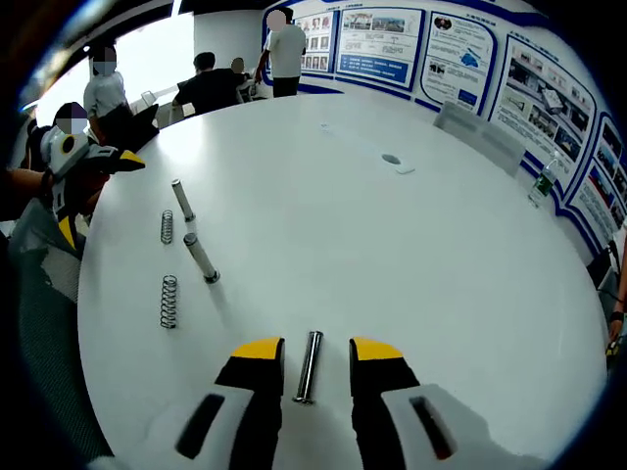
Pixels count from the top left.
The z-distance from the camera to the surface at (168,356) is 123 mm.
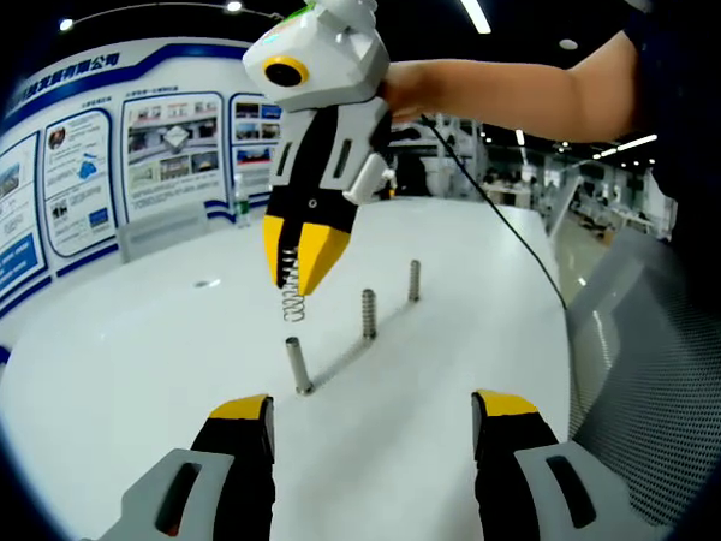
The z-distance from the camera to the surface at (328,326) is 305 mm.
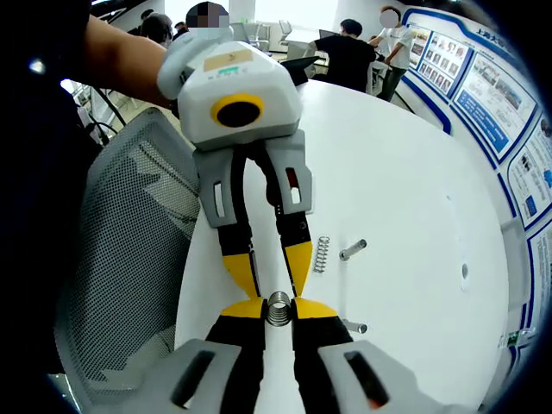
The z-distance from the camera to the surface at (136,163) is 182 mm.
